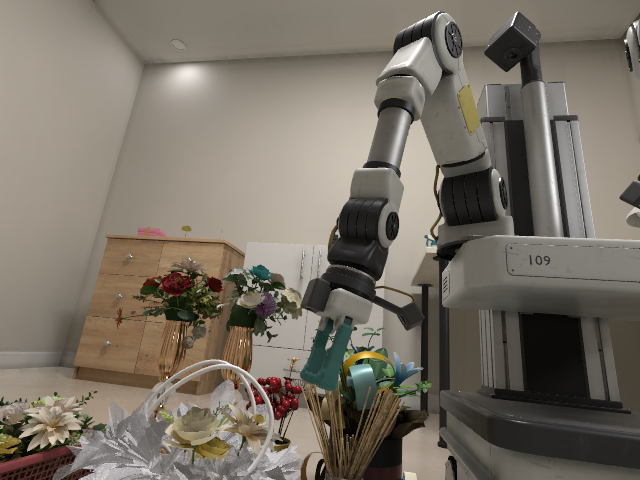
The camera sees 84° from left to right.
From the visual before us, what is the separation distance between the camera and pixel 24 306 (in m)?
2.224

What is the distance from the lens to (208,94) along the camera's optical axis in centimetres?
298.2

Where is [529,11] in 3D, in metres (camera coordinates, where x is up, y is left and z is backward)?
(1.547, -1.418, -2.392)

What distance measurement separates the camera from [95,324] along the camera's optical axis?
2044mm

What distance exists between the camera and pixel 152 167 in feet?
9.358

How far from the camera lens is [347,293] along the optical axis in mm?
393

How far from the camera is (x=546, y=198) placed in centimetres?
74.3

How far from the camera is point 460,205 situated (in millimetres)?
634

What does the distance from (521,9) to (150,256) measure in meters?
2.907

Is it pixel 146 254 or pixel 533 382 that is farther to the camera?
pixel 146 254

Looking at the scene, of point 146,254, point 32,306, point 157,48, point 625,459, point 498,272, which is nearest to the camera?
point 625,459

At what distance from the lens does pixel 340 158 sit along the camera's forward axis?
2.601 m

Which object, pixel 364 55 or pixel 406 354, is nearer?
pixel 406 354

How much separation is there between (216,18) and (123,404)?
2.651m

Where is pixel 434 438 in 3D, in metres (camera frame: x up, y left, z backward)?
(-0.794, -0.458, -1.412)

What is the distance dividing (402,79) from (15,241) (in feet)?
8.502

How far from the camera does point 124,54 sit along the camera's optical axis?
2.963 meters

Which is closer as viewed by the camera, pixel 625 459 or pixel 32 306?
pixel 625 459

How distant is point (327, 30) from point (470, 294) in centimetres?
268.2

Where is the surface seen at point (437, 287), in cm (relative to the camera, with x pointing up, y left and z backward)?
(-29.0, -71.8, -216.0)

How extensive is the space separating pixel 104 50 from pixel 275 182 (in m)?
1.715

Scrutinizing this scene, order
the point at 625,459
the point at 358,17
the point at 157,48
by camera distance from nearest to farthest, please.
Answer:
the point at 625,459
the point at 358,17
the point at 157,48

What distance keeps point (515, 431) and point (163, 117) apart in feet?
10.696
